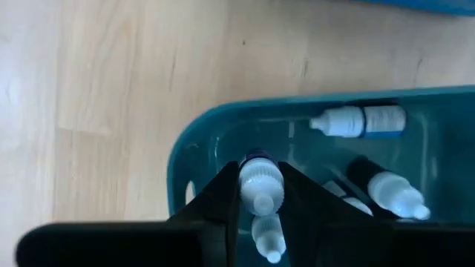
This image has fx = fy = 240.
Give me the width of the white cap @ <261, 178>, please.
About 0.6 inches
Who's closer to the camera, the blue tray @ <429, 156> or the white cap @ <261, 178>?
The white cap
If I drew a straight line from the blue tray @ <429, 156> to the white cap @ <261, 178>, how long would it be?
About 4.8 inches
